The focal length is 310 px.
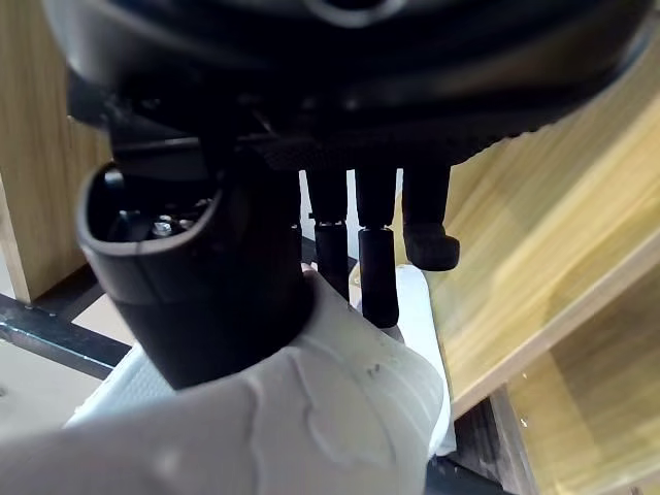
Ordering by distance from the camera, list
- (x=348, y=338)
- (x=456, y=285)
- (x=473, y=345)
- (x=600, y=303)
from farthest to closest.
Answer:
(x=456, y=285) > (x=473, y=345) > (x=600, y=303) > (x=348, y=338)

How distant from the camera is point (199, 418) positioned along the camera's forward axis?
0.054 metres

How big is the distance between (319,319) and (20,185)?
28.8cm

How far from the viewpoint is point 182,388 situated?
6.9cm

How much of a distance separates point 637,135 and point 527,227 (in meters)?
0.085

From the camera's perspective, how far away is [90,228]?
2.47 inches

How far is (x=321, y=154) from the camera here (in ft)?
0.215

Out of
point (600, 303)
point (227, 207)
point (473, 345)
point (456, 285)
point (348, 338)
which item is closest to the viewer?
point (227, 207)

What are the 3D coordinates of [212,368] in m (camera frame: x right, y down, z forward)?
(-0.027, 0.026, 0.069)

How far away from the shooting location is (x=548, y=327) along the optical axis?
0.604 ft

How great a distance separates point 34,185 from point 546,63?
0.335 meters

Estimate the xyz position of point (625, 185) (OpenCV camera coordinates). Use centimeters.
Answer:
(16.7, -3.8, 17.6)

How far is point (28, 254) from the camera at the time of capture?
26.6 centimetres

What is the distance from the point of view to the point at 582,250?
0.187 metres

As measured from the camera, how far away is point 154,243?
5.6cm

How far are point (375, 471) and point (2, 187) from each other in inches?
12.03

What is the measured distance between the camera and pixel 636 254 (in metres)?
0.154

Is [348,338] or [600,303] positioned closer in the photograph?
[348,338]

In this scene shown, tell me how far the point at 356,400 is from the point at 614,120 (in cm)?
25.5

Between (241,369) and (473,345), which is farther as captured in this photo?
(473,345)

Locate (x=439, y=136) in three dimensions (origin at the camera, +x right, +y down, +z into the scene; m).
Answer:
(0.021, -0.023, 0.062)

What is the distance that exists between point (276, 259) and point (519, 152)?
314 millimetres

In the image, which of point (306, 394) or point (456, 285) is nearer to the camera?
point (306, 394)
